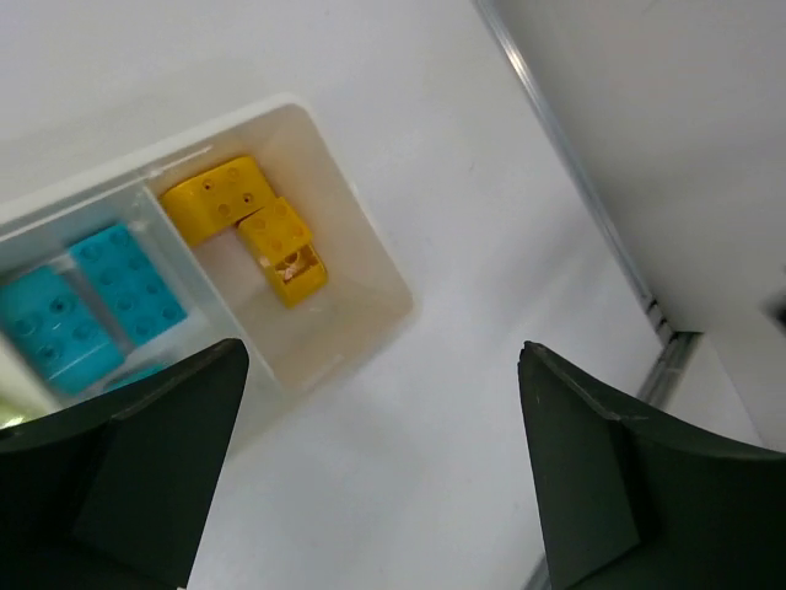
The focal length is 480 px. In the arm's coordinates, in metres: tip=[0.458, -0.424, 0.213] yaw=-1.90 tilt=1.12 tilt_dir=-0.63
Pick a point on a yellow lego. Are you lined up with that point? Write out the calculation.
Yellow lego: at (214, 199)
Going straight down, the gripper lands at: (229, 361)
Gap right in the image ≈ -0.024 m
Gap up in the image ≈ 0.089 m
Image right, in the arm's axes = (cos(yaw), sin(yaw)) = (cos(-1.90), sin(-1.90)) = (-0.323, -0.946)
Image up, in the arm's axes = (-sin(yaw), cos(yaw)) = (0.946, -0.323)
Move = gap right · image right + gap up · image up = -0.024 · (-0.323, -0.946) + 0.089 · (0.946, -0.323) = (0.092, -0.006) m
Target = tip + move = (0.458, -0.424) + (0.092, -0.006) = (0.550, -0.430) m
Distance to move = √(0.092² + (-0.006)²) = 0.092 m
Lined up (within 0.02 m)? 0.092 ≥ 0.02, so no
